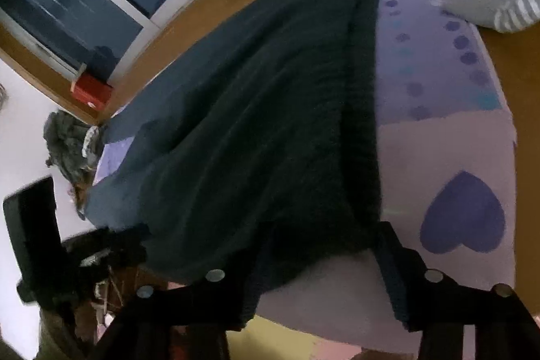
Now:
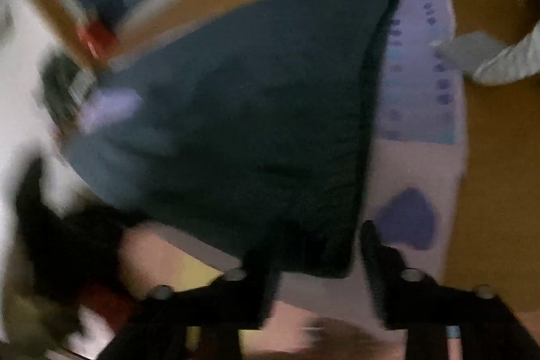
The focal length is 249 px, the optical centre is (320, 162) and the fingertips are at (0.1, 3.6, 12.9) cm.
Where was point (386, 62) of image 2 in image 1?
[389, 33]
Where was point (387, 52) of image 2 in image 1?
[387, 22]
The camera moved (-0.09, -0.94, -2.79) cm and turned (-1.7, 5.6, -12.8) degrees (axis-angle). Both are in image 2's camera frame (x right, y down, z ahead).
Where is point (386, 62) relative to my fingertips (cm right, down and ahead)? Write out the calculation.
Match in image 1: (389, 33)
Lens distortion: too large to triangulate
Depth by eye ≈ 21.5 cm
Right of the camera ≈ 6.2 cm
Down from the camera ≈ -9.4 cm
From the fingertips = (right, down, depth) - fingertips = (6.2, -9.4, 21.5) - (0.1, 3.6, 12.9) = (6.1, -13.0, 8.6) cm
Would the fingertips close on that exact spot? no
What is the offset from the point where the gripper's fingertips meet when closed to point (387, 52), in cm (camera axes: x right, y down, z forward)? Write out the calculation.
Match in image 1: (387, 22)
Lens distortion: too large to triangulate
Depth by eye ≈ 21.8 cm
Right of the camera ≈ 6.5 cm
Down from the camera ≈ -10.6 cm
From the fingertips = (right, down, depth) - fingertips = (6.5, -10.6, 21.8) - (0.1, 3.6, 12.9) = (6.4, -14.2, 8.9) cm
Would the fingertips close on that exact spot? no
